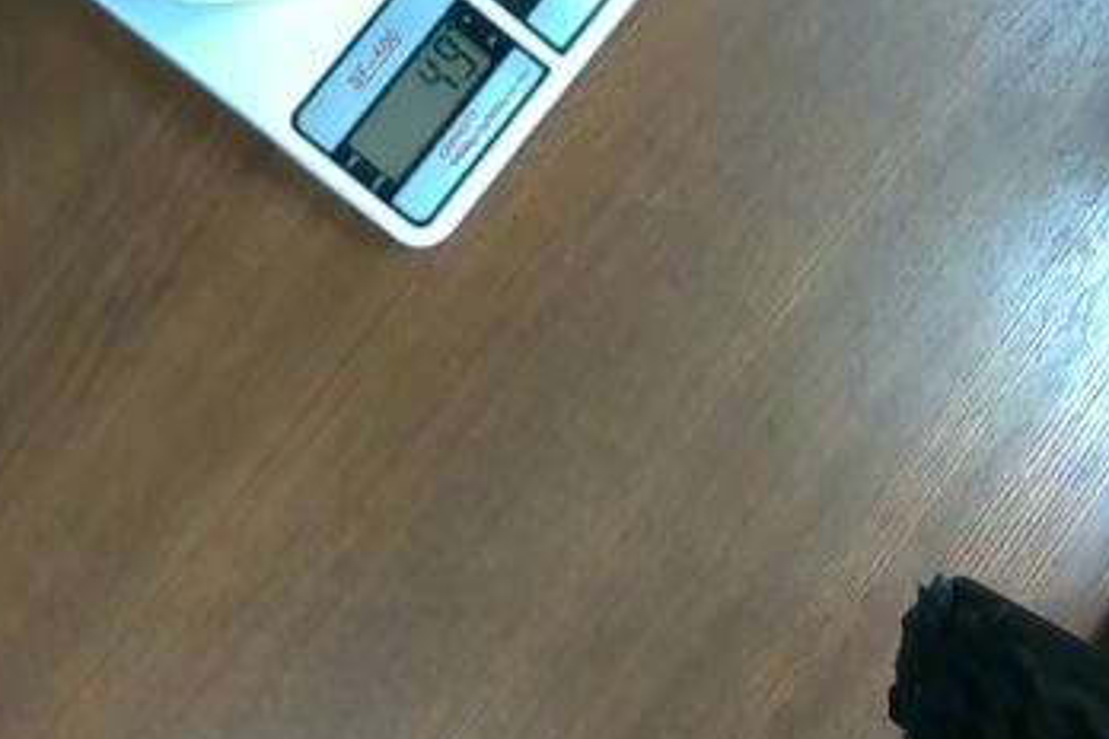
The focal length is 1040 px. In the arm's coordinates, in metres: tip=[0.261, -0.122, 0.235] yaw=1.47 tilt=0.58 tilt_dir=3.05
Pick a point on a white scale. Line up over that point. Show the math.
White scale: at (396, 49)
Going straight down, the gripper lands at: (438, 453)
Error right in the picture ≈ -0.015 m
Error up in the picture ≈ 0.128 m
Picture right, in the arm's axes = (cos(yaw), sin(yaw)) = (cos(1.47), sin(1.47)) = (0.101, 0.995)
Picture up, in the arm's axes = (-sin(yaw), cos(yaw)) = (-0.995, 0.101)
Move = error right × picture right + error up × picture up = -0.015 × (0.101, 0.995) + 0.128 × (-0.995, 0.101) = (-0.129, -0.002) m
Goal = tip + move = (0.261, -0.122) + (-0.129, -0.002) = (0.132, -0.124) m
Length of the move = √((-0.129)² + (-0.002)²) = 0.129 m
Lined up before the move (within 0.02 m)? 0.129 ≥ 0.02, so no
